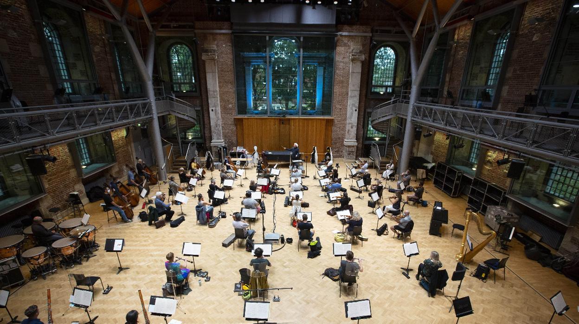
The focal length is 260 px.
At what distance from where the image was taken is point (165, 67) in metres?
18.6

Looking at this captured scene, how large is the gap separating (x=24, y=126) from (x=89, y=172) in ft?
12.7

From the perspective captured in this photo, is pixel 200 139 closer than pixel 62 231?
No

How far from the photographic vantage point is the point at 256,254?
281 inches

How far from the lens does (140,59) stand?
13258 mm

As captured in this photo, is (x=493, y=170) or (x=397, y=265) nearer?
(x=397, y=265)

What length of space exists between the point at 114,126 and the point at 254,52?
10338 mm

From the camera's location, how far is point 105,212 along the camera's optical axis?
11867 mm

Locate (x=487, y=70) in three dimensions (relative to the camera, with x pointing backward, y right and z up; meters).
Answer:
(-12.41, 9.46, 4.36)

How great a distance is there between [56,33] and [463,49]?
771 inches

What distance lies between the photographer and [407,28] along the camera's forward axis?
51.9ft

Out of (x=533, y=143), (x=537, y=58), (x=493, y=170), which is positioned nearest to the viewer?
(x=533, y=143)

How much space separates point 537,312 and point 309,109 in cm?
1572

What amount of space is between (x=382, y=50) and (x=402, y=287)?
16.3 meters

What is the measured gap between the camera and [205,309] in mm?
6836

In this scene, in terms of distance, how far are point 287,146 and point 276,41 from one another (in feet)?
24.5

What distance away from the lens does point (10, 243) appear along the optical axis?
7.68 meters

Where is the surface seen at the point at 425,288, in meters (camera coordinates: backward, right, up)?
(-7.54, 3.94, -3.68)

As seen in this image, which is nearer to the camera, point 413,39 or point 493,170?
point 493,170

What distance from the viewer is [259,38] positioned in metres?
17.8

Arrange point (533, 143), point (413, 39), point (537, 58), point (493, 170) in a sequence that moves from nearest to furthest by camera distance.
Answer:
point (533, 143) < point (537, 58) < point (493, 170) < point (413, 39)

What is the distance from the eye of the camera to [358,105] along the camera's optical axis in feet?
62.7

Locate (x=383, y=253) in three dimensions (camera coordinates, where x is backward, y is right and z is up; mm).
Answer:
(-9188, 3341, -3243)
